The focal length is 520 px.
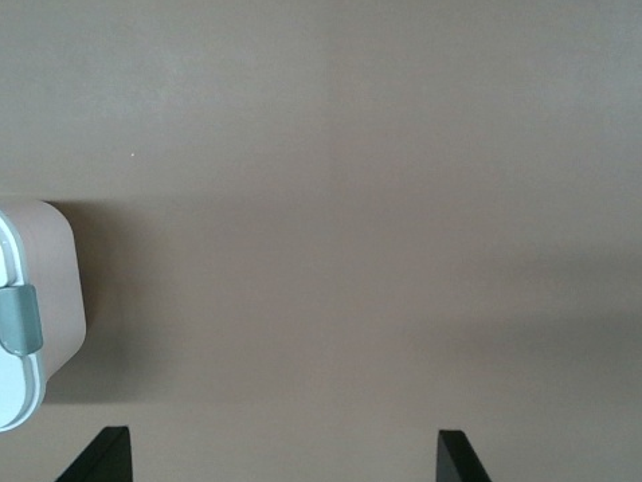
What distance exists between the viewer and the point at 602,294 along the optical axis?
574mm

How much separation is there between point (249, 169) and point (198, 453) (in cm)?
36.4

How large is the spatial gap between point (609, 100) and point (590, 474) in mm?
437

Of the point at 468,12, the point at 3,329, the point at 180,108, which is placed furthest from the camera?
the point at 180,108

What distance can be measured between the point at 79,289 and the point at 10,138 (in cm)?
18.9

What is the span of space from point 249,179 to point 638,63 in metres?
0.423

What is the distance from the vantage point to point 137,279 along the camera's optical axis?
61.5 centimetres

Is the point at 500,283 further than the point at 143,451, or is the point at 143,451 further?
the point at 143,451

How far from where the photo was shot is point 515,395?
604mm

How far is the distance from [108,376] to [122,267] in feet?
0.471

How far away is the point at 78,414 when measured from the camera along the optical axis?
0.656 m

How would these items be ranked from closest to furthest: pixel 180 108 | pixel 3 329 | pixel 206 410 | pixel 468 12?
pixel 3 329 → pixel 468 12 → pixel 180 108 → pixel 206 410

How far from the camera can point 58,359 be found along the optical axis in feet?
1.782

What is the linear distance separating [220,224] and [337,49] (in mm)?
230

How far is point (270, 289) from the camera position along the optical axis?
604 mm

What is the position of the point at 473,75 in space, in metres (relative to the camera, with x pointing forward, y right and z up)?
(0.543, 0.159, 0.172)

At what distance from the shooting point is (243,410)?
63.6cm

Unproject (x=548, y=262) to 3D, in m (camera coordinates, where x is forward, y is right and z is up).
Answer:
(0.572, 0.252, -0.024)

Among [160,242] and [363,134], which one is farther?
[160,242]

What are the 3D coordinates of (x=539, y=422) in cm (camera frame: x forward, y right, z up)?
(60.8, 26.0, -21.6)

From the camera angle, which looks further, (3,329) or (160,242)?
(160,242)

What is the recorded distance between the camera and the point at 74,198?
603 mm

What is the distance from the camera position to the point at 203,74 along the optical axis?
56.5 centimetres
